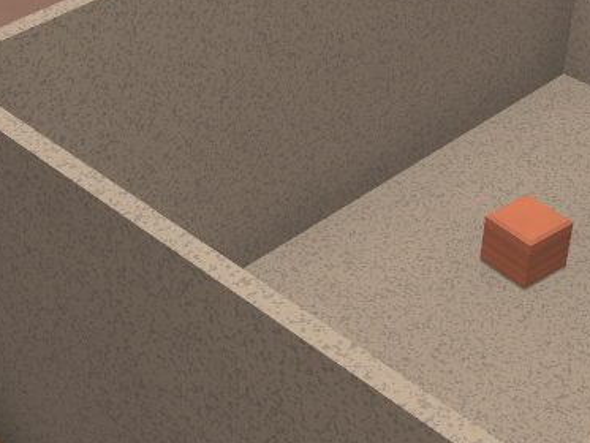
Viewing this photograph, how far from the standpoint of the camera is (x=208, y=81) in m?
0.535

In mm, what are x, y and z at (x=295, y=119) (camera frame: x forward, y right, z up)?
(590, 0, 46)

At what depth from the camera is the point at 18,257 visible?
43.3 cm

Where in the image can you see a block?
(525, 241)

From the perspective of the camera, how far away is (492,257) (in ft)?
2.006

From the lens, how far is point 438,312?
1.938ft

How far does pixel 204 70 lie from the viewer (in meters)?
0.531

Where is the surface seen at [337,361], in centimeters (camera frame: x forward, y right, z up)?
(32.3, 1.0, -3.4)

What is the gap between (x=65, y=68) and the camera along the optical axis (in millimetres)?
475

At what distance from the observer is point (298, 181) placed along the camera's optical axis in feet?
2.011

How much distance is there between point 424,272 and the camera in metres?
0.612
